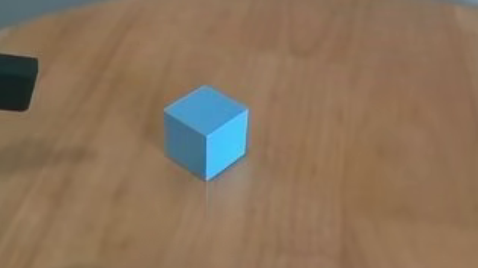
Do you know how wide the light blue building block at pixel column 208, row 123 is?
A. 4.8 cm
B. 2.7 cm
A
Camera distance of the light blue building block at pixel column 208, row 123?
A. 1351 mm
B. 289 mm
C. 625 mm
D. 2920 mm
B
